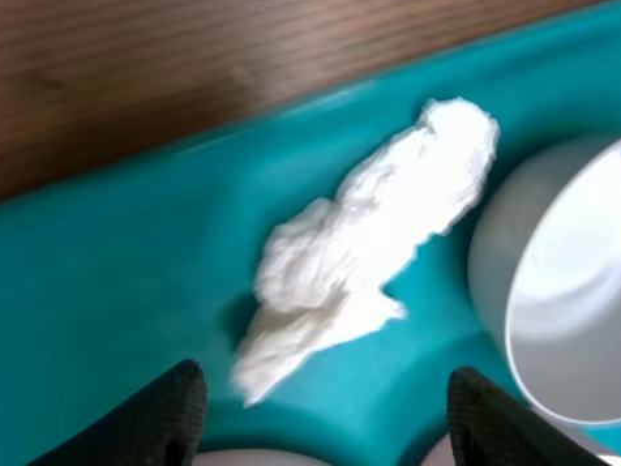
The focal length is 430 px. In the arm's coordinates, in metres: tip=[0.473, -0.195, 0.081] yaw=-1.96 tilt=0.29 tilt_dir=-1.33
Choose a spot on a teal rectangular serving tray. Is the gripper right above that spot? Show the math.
Teal rectangular serving tray: at (106, 295)
Spot straight below the gripper: (281, 260)
Error right in the image ≈ -0.067 m
Error up in the image ≈ -0.010 m
Image right, in the arm's axes = (cos(yaw), sin(yaw)) = (cos(-1.96), sin(-1.96)) = (-0.379, -0.925)
Image up, in the arm's axes = (-sin(yaw), cos(yaw)) = (0.925, -0.379)
Move = error right * image right + error up * image up = -0.067 * (-0.379, -0.925) + (-0.010) * (0.925, -0.379) = (0.016, 0.066) m
Target = tip + move = (0.473, -0.195) + (0.016, 0.066) = (0.489, -0.129) m
Length of the move = sqrt(0.016^2 + 0.066^2) = 0.068 m
Lined up (within 0.02 m)? 0.068 >= 0.02, so no
